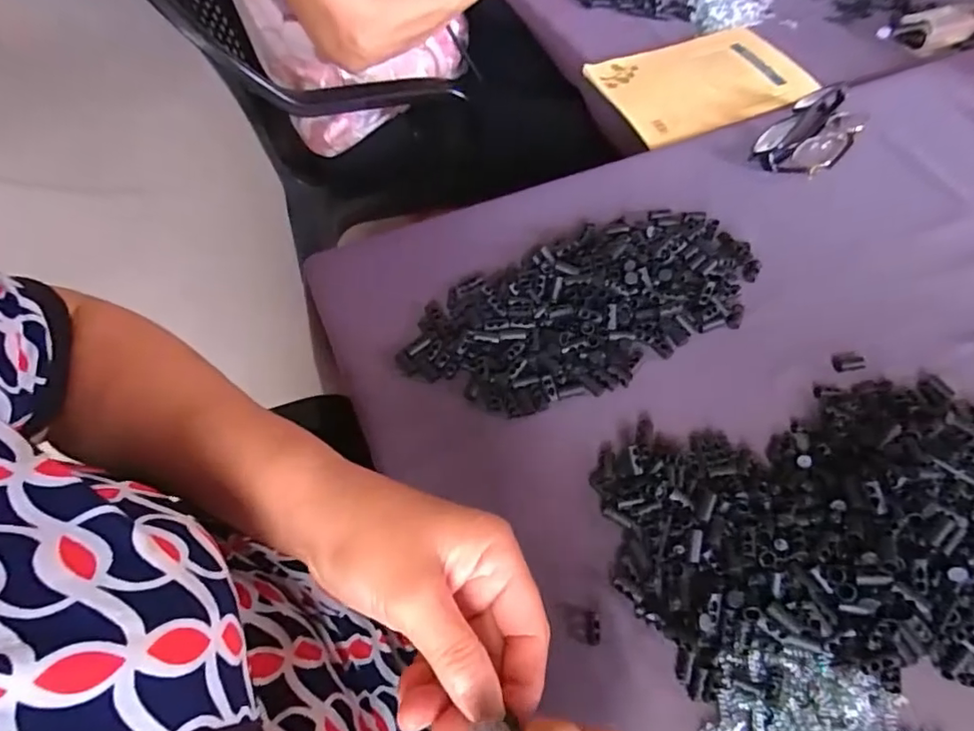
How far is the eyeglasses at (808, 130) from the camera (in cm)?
51.8
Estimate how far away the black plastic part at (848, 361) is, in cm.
39.5
